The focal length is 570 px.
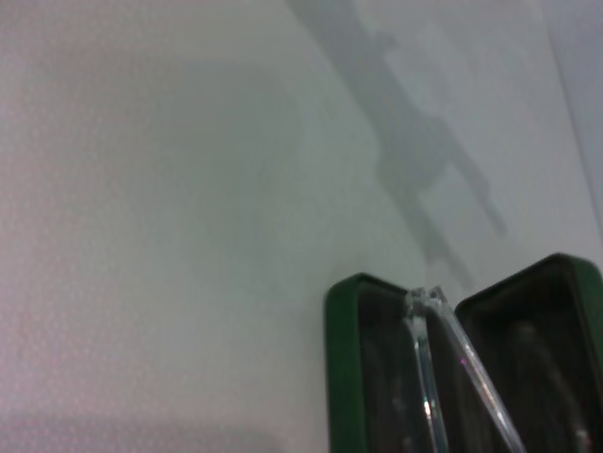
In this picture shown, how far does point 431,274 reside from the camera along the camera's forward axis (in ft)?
0.949

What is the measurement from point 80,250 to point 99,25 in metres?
0.086

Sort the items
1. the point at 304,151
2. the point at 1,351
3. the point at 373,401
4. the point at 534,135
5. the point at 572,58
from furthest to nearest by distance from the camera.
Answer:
the point at 572,58
the point at 534,135
the point at 304,151
the point at 373,401
the point at 1,351

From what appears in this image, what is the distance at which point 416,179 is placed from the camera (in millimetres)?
317

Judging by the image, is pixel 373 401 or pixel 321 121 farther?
pixel 321 121

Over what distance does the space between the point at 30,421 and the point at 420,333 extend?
0.494ft

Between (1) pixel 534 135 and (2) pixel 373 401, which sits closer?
(2) pixel 373 401

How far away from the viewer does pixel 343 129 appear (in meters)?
0.284

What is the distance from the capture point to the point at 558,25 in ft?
2.087

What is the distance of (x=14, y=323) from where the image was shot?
145mm

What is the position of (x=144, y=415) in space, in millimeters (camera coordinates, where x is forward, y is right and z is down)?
(159, -45, 52)

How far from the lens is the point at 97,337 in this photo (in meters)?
0.159

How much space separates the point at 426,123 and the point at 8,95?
24.5 cm

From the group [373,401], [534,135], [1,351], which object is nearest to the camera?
[1,351]

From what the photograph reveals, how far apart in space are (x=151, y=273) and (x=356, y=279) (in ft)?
0.270

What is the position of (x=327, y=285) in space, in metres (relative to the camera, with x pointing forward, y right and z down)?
(0.233, 0.008, 0.024)

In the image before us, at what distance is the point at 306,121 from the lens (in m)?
0.266

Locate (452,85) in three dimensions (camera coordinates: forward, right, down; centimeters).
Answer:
(40.4, 10.2, -10.0)

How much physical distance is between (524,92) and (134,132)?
409 mm

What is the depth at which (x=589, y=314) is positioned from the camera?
19.9 cm

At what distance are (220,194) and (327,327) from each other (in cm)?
6.5

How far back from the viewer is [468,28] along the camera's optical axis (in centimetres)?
47.0

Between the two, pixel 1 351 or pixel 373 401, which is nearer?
pixel 1 351
